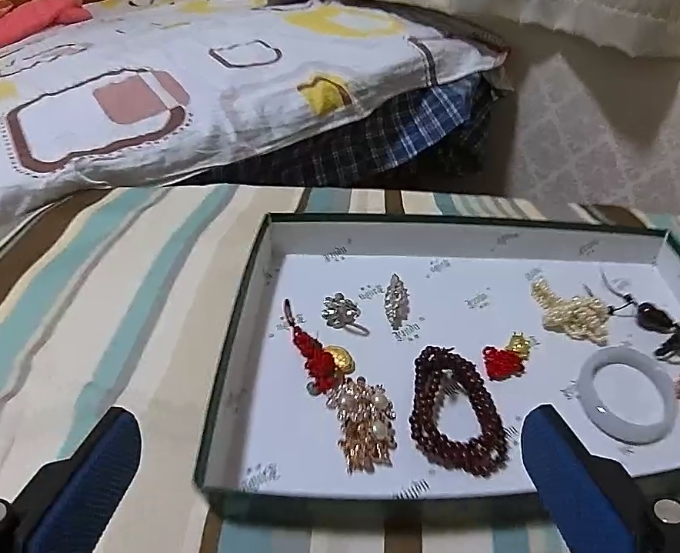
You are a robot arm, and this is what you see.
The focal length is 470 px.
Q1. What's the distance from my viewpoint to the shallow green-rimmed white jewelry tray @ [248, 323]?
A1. 28.1 centimetres.

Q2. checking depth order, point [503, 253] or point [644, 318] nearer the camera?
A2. Point [644, 318].

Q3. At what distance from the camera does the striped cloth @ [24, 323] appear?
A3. 29.2 centimetres.

